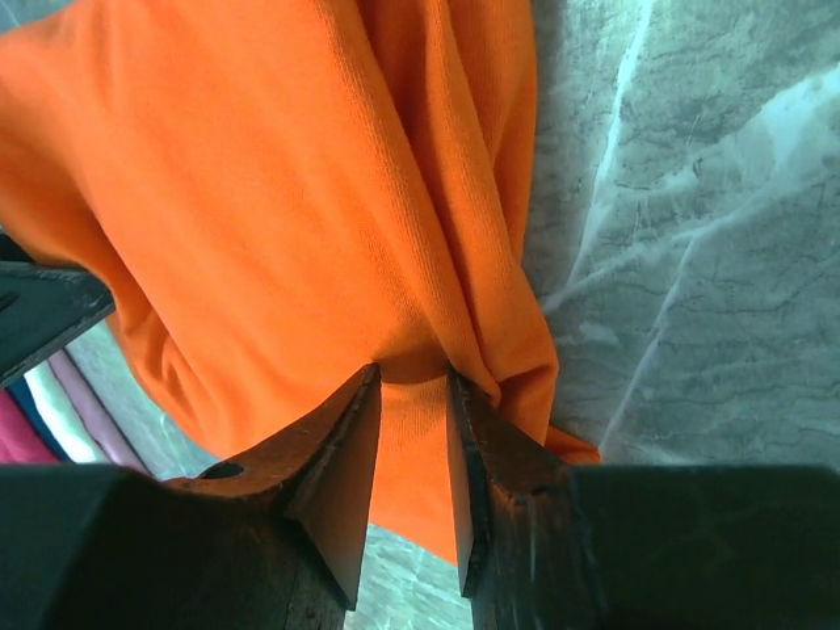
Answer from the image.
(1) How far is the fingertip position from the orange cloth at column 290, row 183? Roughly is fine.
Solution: Estimated at 6 cm.
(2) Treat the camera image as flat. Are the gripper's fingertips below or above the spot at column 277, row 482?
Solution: In the camera image, the gripper's fingertips are above the spot at column 277, row 482.
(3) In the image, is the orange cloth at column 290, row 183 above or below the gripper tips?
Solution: The orange cloth at column 290, row 183 appears above the gripper tips in the image.
